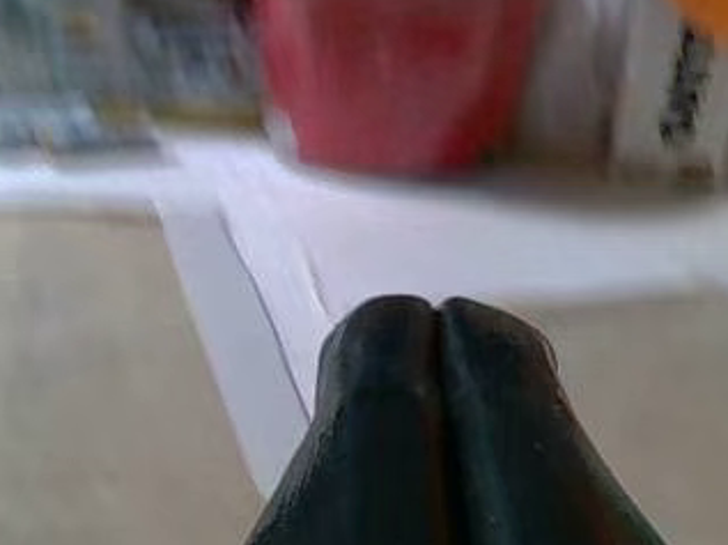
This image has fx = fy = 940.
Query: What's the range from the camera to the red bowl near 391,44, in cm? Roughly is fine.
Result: 35 centimetres.
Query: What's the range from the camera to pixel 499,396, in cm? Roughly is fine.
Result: 8 centimetres.
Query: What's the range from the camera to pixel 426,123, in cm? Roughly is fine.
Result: 37 centimetres.
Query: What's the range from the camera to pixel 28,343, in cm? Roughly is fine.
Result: 24 centimetres.
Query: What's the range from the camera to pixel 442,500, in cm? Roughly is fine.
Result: 7 centimetres.
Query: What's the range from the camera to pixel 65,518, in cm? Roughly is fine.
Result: 18 centimetres.
